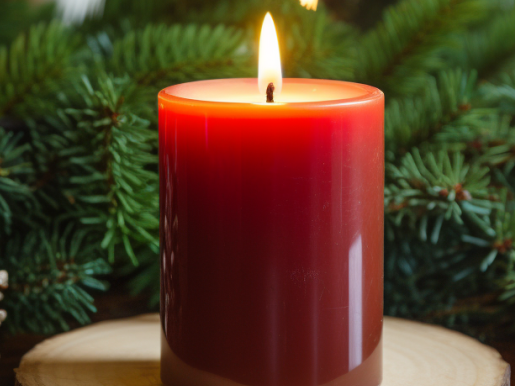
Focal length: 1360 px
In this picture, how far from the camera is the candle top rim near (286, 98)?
about 0.466 m
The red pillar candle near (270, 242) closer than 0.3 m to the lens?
no
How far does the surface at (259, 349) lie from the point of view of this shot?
about 0.437 m
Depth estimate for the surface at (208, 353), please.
about 0.440 m
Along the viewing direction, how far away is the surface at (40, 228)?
about 0.517 m
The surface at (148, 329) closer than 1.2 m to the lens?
yes
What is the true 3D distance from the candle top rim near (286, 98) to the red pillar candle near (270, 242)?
about 0.057 m
